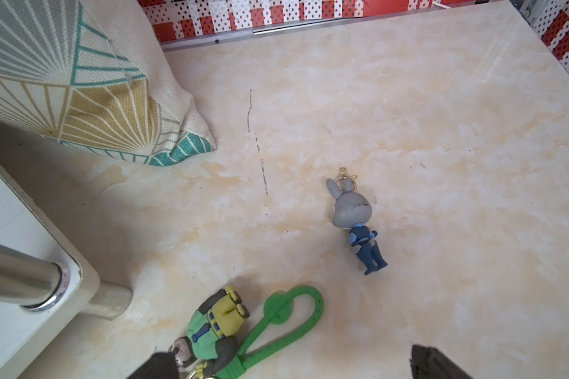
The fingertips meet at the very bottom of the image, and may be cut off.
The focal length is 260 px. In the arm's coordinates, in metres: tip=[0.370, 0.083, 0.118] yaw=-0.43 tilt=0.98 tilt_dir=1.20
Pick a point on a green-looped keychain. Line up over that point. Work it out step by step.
Green-looped keychain: pixel (278, 305)
Where the gripper would land: (306, 375)
Offset right in the picture ≈ -0.021 m
Offset up in the picture ≈ 0.046 m
Picture right, in the arm's axes = (cos(yaw), sin(yaw)) = (cos(-0.43), sin(-0.43)) = (0.909, -0.417)
Picture up, in the arm's axes = (-sin(yaw), cos(yaw)) = (0.417, 0.909)
Move = offset right · picture right + offset up · picture up = -0.021 · (0.909, -0.417) + 0.046 · (0.417, 0.909) = (0.000, 0.051) m
Target = tip + move = (0.370, 0.083) + (0.000, 0.051) = (0.370, 0.134) m
Length of the move = √(0.000² + 0.051²) = 0.051 m
Lined up to begin with (within 0.02 m)? 0.051 ≥ 0.02, so no
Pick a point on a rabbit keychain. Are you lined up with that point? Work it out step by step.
Rabbit keychain: pixel (352, 208)
Where the gripper would land: (306, 375)
Offset right in the picture ≈ 0.041 m
Offset up in the picture ≈ 0.112 m
Picture right, in the arm's axes = (cos(yaw), sin(yaw)) = (cos(-0.43), sin(-0.43)) = (0.909, -0.417)
Picture up, in the arm's axes = (-sin(yaw), cos(yaw)) = (0.417, 0.909)
Move = offset right · picture right + offset up · picture up = 0.041 · (0.909, -0.417) + 0.112 · (0.417, 0.909) = (0.084, 0.085) m
Target = tip + move = (0.370, 0.083) + (0.084, 0.085) = (0.454, 0.168) m
Length of the move = √(0.084² + 0.085²) = 0.120 m
Lined up (within 0.02 m)? 0.120 ≥ 0.02, so no
